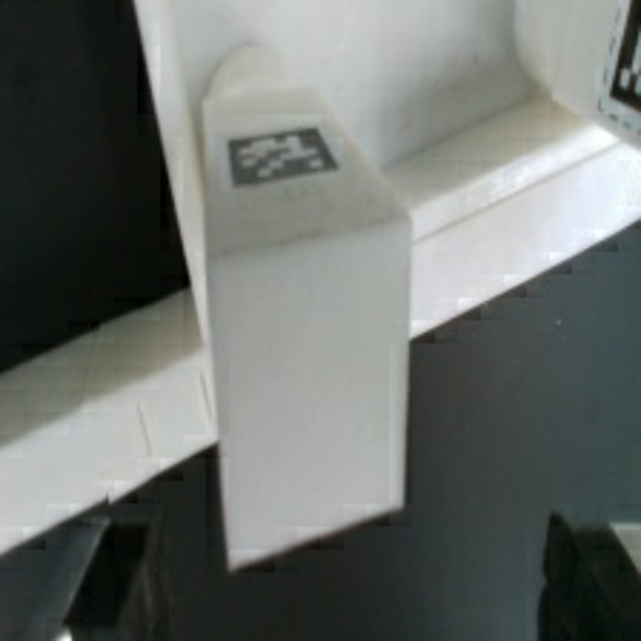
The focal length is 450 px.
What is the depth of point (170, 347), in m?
0.147
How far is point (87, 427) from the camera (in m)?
0.139
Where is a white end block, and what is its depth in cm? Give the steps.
Position in the image: (307, 250)
Edges: (213, 329), (408, 321)
Span in the image = √((408 - 213)² + (329 - 321)²) = 195 px
Physical span ≈ 3.0 cm
Depth = focal length × physical span / span in the image = 450 × 3.0 / 195 = 6.9 cm
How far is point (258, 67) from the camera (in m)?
0.130
